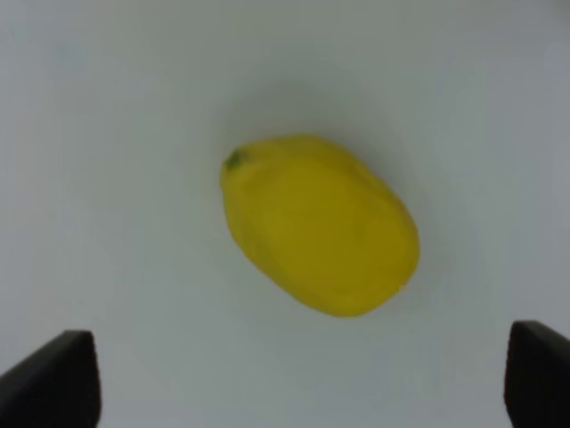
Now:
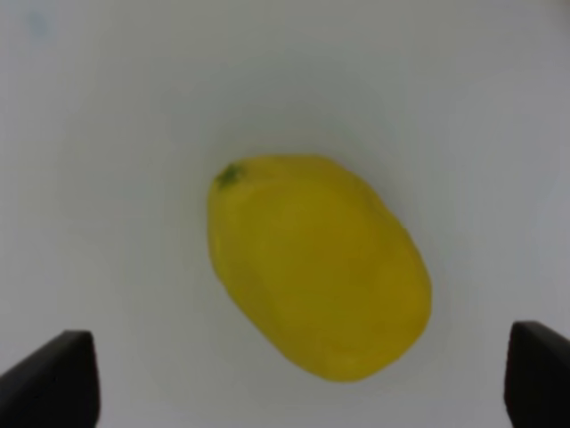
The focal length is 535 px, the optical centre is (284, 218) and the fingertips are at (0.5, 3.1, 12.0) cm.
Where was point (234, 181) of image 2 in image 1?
[239, 164]
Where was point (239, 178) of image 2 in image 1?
[243, 162]
